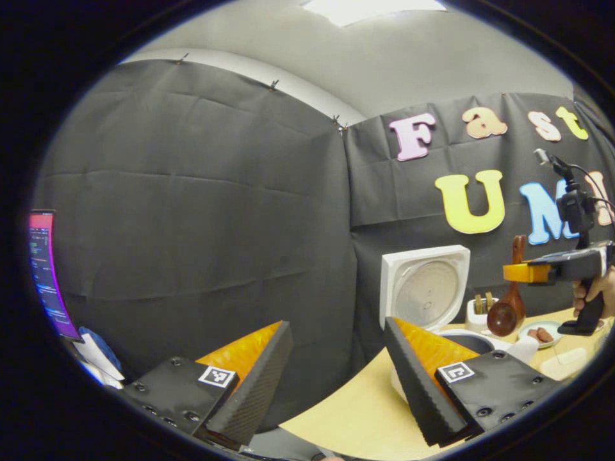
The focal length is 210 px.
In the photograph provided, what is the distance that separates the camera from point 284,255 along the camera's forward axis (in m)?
0.88

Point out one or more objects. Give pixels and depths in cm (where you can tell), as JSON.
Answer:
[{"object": "lit monitor", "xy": [46, 275]}, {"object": "toaster", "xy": [477, 310], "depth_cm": 46.5}, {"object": "wooden spoon", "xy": [503, 315]}, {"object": "wooden table", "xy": [357, 410]}, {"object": "white rice cooker", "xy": [424, 288], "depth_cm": 42.9}]

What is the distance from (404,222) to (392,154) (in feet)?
1.63

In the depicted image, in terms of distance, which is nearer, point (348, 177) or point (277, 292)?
point (277, 292)

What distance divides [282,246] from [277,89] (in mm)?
1069

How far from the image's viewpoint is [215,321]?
610mm

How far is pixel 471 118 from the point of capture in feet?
2.31

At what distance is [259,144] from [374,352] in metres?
1.47

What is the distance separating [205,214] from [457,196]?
109.5cm

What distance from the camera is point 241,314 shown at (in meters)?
0.69

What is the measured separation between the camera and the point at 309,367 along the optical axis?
0.82m

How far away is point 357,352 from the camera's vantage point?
3.478 ft

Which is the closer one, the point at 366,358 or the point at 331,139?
the point at 366,358

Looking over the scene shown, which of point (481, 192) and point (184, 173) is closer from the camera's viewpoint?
point (184, 173)

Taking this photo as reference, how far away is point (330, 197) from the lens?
118.1 cm

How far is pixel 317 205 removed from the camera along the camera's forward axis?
1085 mm

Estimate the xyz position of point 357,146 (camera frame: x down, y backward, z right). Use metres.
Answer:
(-0.674, -1.303, 0.335)

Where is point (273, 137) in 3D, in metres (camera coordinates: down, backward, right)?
(-0.523, -0.921, -0.183)
